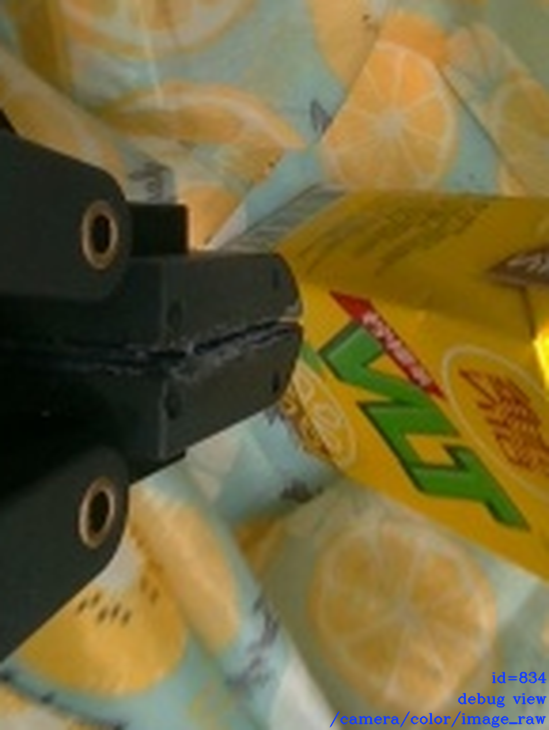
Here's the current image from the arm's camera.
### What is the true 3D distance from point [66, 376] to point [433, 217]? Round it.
11 cm

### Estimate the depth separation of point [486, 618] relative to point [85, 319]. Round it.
14 cm, approximately.

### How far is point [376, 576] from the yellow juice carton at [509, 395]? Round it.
Just about 9 cm.

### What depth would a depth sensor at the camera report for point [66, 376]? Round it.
The camera is 8 cm from point [66, 376].

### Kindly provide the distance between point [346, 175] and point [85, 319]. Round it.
They're about 16 cm apart.

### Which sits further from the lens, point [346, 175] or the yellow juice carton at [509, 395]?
Point [346, 175] is farther.

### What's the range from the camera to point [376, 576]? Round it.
22 cm or so.

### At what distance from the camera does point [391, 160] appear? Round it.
Depth: 23 cm.

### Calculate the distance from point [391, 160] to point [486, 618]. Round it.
That's roughly 12 cm.

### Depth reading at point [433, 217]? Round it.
Estimated at 17 cm.

